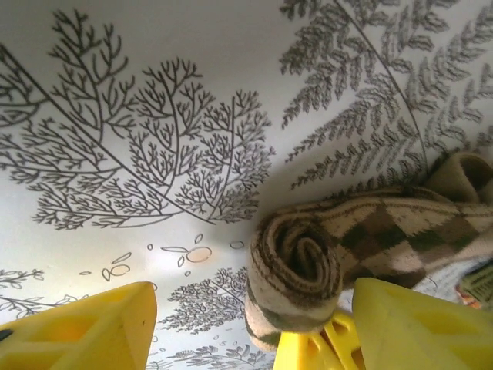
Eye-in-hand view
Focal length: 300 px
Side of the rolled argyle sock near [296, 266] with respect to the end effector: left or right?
Right.
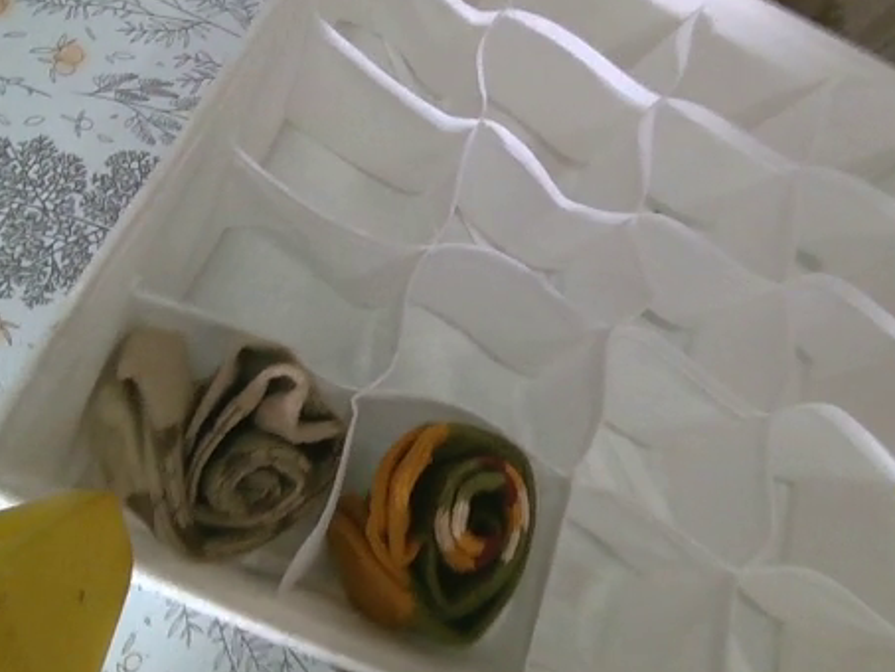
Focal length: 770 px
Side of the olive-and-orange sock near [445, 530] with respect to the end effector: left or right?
Left.
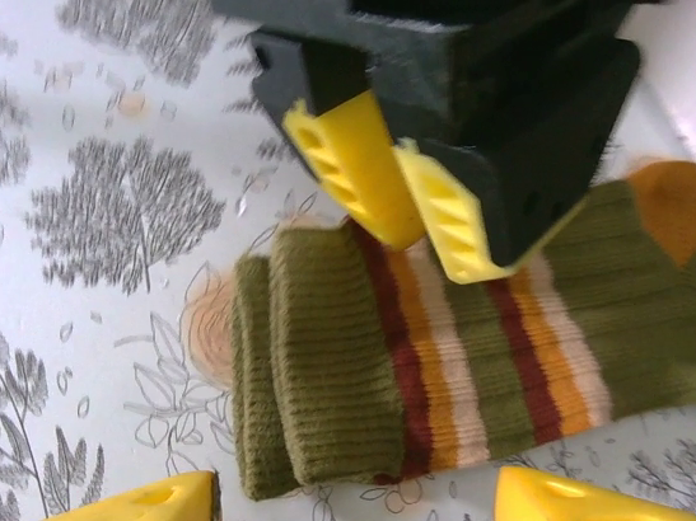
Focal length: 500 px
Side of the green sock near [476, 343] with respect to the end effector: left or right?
Right.
